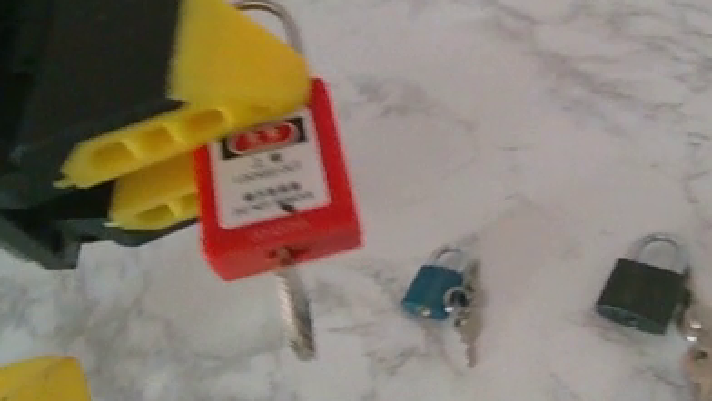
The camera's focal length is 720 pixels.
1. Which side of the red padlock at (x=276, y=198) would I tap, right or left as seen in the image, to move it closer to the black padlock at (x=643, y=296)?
Left.
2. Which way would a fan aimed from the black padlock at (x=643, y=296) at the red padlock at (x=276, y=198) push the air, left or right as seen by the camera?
Left.
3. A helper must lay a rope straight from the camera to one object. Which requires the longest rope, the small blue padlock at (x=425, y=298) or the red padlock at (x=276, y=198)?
The small blue padlock.
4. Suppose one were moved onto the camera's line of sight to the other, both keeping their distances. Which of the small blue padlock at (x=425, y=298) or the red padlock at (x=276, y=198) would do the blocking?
The red padlock.
